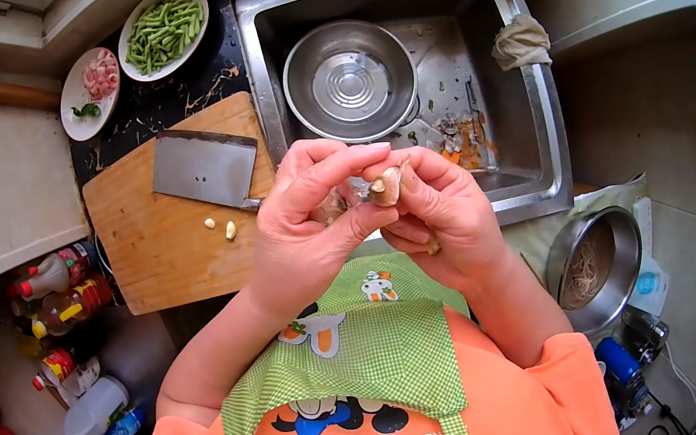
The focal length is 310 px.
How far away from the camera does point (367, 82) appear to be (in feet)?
2.176

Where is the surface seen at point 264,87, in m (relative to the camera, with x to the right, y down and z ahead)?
(-0.132, -0.220, 0.461)

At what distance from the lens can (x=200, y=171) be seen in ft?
1.474

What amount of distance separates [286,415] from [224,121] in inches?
16.44

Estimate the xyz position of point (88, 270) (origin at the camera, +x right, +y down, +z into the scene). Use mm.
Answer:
(-559, 104, 475)

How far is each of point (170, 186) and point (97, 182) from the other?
19.5 cm

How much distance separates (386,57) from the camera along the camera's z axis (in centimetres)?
60.9

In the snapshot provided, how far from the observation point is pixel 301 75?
60.6 cm

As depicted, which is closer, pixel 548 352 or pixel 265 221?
pixel 265 221

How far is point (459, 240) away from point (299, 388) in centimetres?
13.7

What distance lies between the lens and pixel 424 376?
0.675 ft

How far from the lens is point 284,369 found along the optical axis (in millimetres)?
191

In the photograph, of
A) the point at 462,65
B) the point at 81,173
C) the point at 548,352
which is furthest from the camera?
the point at 462,65

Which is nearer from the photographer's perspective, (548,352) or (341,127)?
(548,352)

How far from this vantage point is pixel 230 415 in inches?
7.80

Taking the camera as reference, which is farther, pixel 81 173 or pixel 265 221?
pixel 81 173

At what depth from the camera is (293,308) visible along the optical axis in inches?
7.63

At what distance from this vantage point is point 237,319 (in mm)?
212

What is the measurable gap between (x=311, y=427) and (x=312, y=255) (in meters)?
0.126

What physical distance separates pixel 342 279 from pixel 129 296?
0.475 meters

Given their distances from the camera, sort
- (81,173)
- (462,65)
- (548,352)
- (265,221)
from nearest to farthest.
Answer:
(265,221) < (548,352) < (81,173) < (462,65)

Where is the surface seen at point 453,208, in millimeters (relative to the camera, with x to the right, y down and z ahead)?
(65, -6, 179)

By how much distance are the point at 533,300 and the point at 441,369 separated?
4.10 inches
